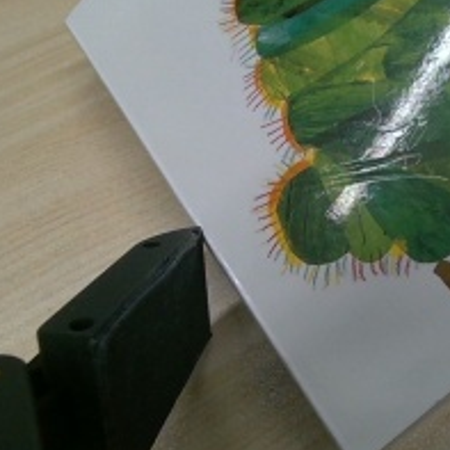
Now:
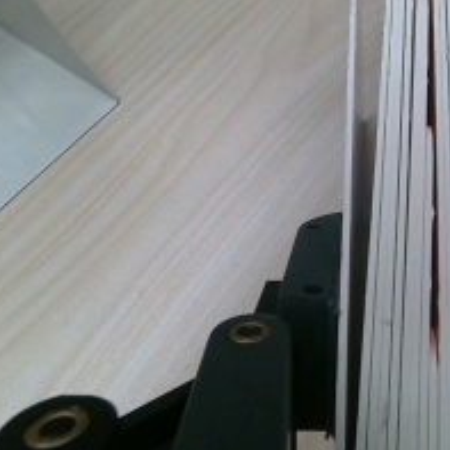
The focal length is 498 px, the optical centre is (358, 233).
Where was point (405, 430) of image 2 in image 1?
moved
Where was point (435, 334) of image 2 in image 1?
moved
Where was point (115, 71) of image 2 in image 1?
out of view
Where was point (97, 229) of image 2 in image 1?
out of view
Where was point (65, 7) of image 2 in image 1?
out of view
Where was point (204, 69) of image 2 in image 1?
out of view
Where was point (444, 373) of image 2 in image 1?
moved
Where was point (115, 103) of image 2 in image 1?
out of view
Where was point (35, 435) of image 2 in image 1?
on the gripper
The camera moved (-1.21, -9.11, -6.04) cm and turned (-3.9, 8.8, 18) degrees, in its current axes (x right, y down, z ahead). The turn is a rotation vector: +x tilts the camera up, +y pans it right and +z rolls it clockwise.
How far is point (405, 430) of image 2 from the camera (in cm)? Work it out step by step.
Match in image 1: it moved, so can't triangulate
Depth ≈ 6.6 cm
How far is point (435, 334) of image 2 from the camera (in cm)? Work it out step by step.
Match in image 1: it moved, so can't triangulate
Depth ≈ 7.3 cm
